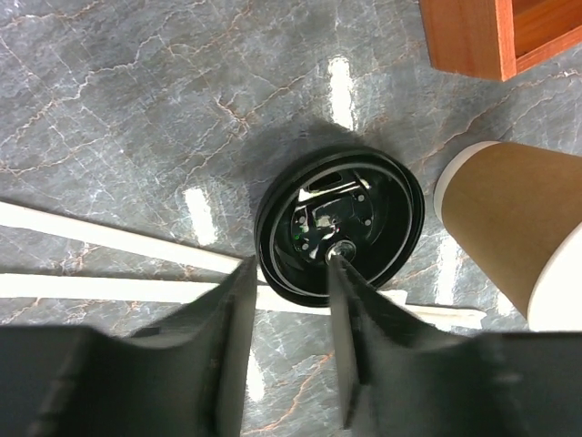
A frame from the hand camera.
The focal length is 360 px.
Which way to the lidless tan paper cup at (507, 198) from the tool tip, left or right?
Right.
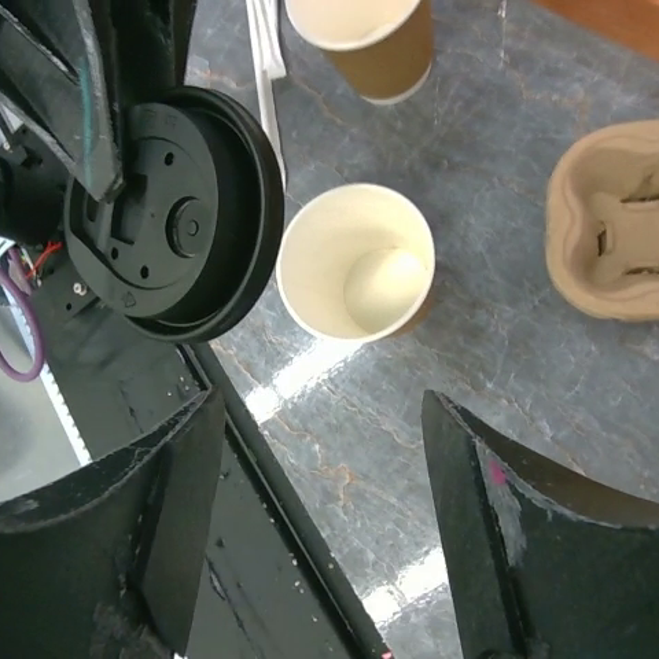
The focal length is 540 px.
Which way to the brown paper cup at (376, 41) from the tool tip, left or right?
Right.
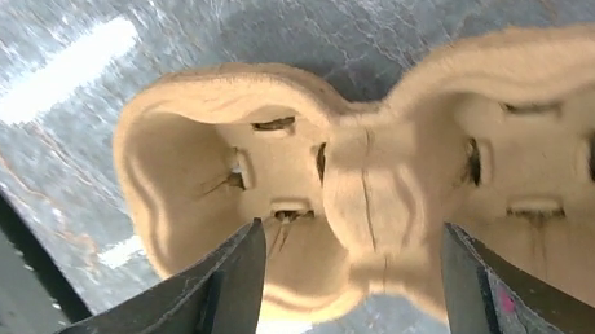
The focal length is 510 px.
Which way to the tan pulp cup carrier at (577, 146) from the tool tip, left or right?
Right.
